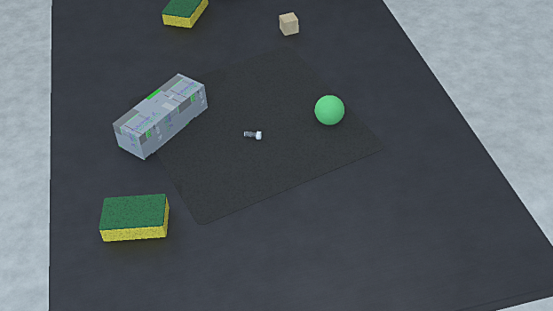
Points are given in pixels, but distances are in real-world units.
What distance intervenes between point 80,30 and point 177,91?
0.427 metres

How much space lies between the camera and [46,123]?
108.53 inches

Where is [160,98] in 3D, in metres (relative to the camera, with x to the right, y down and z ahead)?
(-0.223, -0.110, 1.288)

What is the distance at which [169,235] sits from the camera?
1.122 metres

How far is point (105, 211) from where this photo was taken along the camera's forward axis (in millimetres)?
1120

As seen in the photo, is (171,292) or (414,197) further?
(414,197)

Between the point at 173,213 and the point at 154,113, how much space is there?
0.211 m

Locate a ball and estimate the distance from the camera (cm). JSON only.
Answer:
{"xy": [329, 109], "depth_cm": 125.6}

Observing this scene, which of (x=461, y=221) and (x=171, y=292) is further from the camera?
(x=461, y=221)

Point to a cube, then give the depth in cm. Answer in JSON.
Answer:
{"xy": [288, 23], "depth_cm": 150.5}

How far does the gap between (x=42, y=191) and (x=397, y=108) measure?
161.2 cm

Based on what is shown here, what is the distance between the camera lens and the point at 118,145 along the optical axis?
1.288 metres

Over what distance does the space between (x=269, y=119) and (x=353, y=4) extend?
1.486 ft

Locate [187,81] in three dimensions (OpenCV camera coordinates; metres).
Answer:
(-0.175, -0.146, 1.321)

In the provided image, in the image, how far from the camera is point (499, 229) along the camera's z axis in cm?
109.6

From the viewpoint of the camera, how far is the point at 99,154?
1.273 m

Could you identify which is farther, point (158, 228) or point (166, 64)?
point (166, 64)

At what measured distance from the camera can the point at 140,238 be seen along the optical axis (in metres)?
1.117

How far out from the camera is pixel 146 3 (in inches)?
65.03
